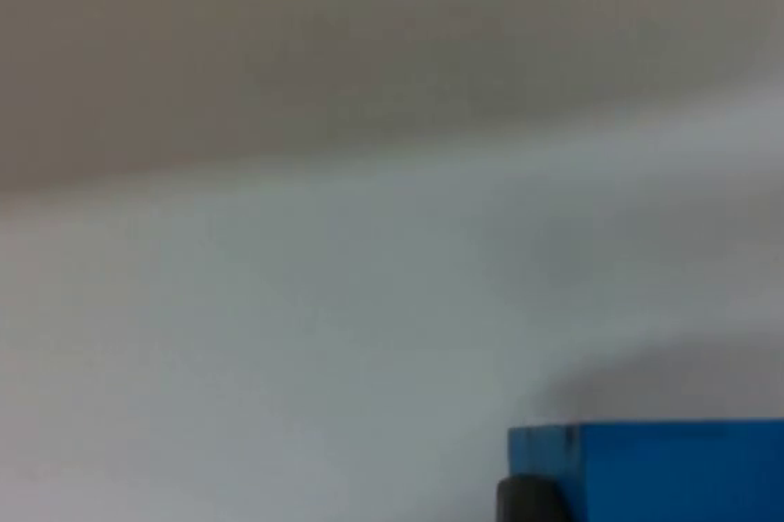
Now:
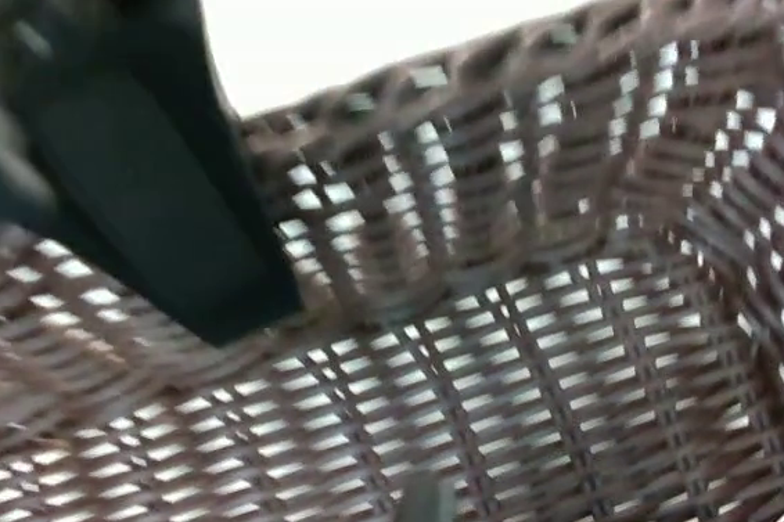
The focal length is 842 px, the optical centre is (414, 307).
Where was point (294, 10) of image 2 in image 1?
out of view
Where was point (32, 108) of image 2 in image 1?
out of view
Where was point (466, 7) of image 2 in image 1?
out of view
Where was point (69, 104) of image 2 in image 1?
out of view
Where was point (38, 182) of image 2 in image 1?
out of view
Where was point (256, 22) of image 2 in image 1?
out of view
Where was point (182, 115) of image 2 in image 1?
out of view
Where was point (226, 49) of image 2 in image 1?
out of view
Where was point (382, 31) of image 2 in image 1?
out of view
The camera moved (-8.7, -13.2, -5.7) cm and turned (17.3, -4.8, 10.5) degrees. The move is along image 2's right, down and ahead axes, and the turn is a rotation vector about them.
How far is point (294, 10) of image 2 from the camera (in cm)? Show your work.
In image 1: out of view, so can't triangulate
Depth: about 40.2 cm
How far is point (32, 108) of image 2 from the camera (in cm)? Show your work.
In image 1: out of view, so can't triangulate
Depth: about 12.8 cm
